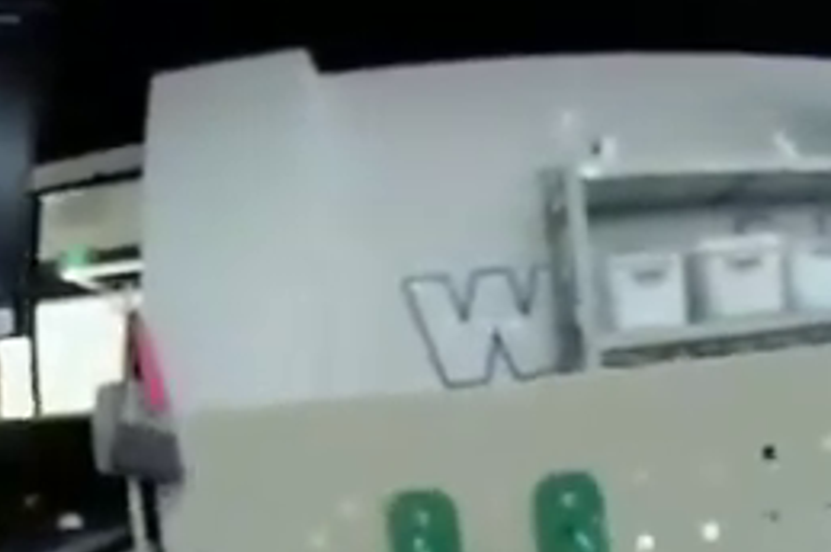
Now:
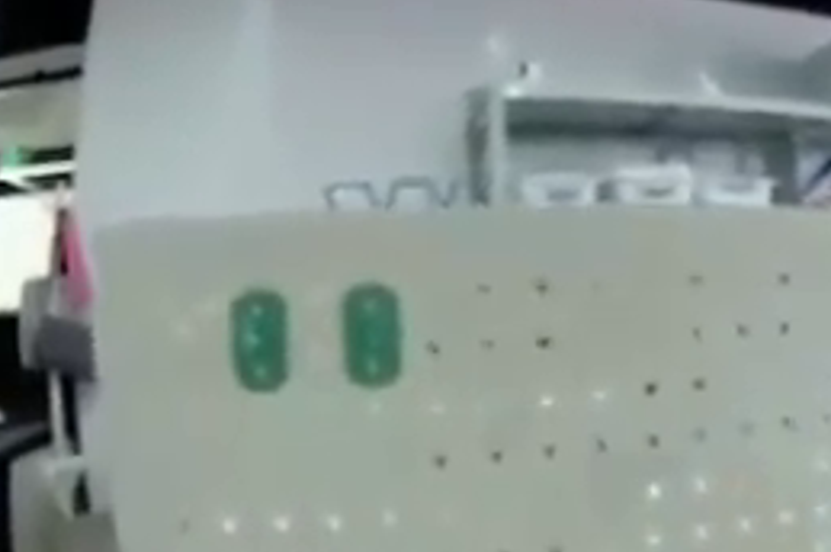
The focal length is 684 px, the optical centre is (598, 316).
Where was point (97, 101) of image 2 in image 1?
[159, 205]
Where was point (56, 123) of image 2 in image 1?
[119, 223]
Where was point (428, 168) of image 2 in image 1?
[507, 255]
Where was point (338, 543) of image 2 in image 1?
out of view
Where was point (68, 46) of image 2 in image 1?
[125, 148]
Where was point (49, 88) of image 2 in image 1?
[109, 190]
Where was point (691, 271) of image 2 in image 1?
out of view
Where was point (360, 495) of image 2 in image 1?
out of view
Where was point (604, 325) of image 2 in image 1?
out of view
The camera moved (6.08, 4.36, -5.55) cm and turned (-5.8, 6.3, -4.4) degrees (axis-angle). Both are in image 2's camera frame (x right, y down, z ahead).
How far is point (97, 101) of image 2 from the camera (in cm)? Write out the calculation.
In image 1: (159, 205)
Lens distortion: too large to triangulate
Estimated depth: about 210.2 cm
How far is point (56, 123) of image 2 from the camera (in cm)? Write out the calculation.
In image 1: (119, 223)
Lens distortion: too large to triangulate
Estimated depth: about 257.0 cm
